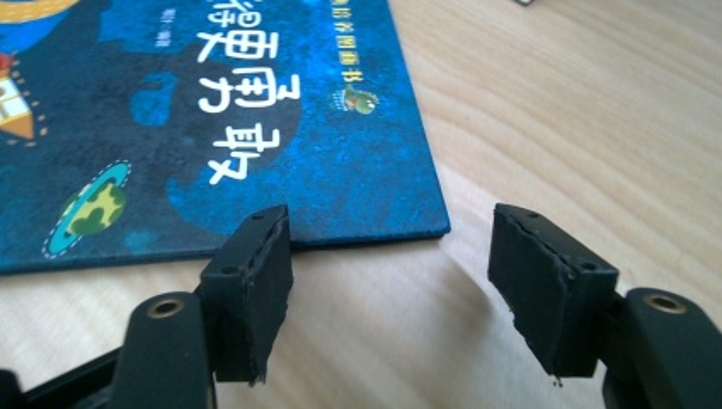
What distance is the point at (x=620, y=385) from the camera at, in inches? 2.4 in
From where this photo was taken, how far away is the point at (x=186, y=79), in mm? 126 mm
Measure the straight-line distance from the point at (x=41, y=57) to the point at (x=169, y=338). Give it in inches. 5.0 in
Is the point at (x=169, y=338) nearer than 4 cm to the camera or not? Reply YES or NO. NO
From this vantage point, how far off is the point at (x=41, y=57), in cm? 12.5 cm
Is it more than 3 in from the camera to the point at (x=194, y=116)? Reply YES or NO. YES
